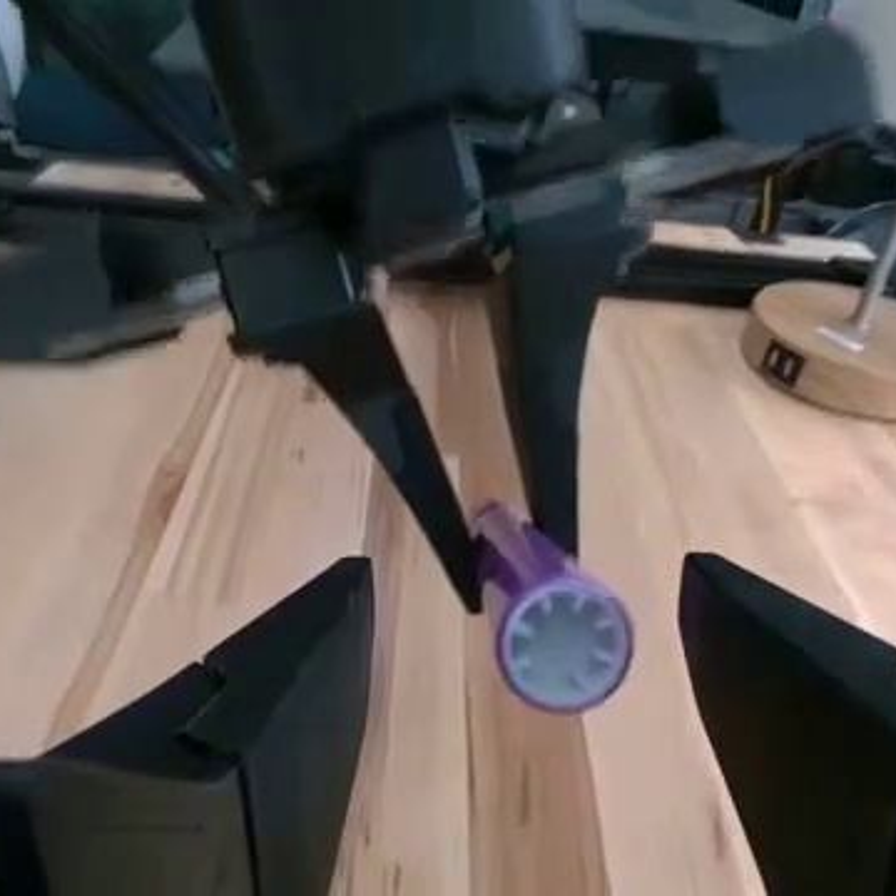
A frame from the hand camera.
gripper-frame in-plane fingertip move to the purple marker: 3 millimetres right; 4 millimetres down
the purple marker observed depth: 105 millimetres
